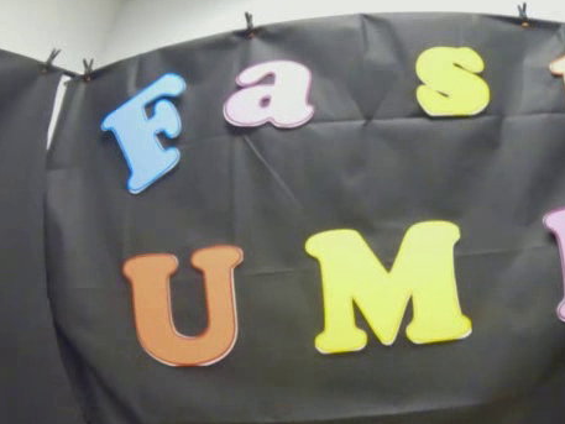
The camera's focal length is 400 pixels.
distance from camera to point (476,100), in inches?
about 34.2 inches

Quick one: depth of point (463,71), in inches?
about 35.5 inches

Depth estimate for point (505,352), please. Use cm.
about 67.3 centimeters

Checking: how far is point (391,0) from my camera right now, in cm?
about 102.1 centimeters

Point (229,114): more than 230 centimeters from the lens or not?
no

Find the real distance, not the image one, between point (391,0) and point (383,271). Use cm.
about 92.8 centimeters

